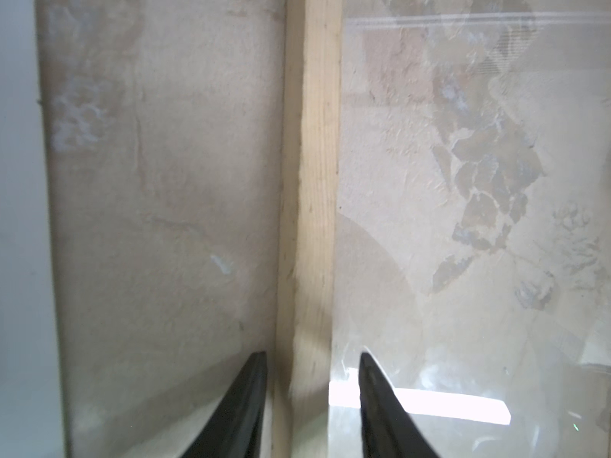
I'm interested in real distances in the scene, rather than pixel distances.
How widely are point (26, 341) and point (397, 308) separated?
0.134 meters

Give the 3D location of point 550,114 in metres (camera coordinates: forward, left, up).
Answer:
(0.168, -0.167, 0.073)

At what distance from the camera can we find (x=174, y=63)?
0.085 m

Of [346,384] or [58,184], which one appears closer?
[58,184]

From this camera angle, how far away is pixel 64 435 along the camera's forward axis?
80 millimetres

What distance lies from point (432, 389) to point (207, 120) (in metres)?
0.163

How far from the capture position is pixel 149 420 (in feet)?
0.291

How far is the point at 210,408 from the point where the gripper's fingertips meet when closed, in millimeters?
38

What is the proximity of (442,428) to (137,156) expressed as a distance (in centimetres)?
19.1

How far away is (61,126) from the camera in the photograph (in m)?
0.075

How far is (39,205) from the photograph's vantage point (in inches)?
2.88

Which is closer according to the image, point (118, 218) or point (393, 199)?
point (118, 218)

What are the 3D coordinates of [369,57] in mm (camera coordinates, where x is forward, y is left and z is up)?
(112, -29, 72)

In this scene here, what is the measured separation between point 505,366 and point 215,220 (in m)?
0.196

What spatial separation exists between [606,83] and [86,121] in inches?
13.23

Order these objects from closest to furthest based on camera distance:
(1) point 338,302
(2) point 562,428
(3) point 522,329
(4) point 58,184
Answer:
(4) point 58,184, (1) point 338,302, (3) point 522,329, (2) point 562,428

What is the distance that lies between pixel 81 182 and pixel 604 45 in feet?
1.124

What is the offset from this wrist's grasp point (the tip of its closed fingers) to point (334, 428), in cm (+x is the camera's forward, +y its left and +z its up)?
(2.1, -1.2, -3.5)

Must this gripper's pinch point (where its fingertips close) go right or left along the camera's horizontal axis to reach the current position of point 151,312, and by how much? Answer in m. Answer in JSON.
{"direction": "left", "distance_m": 0.053}

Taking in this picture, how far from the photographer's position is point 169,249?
88 millimetres

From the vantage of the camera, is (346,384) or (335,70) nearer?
(335,70)

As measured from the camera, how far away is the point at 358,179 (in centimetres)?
11.4

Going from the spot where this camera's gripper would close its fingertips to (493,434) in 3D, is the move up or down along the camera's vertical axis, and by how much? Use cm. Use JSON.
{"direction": "down", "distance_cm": 7.3}

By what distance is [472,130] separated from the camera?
0.139m

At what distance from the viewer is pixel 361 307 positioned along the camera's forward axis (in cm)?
11.8

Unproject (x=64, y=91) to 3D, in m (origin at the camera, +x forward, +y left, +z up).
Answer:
(0.075, 0.070, 0.038)

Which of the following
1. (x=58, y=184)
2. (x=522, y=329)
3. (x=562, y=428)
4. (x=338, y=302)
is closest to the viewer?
(x=58, y=184)
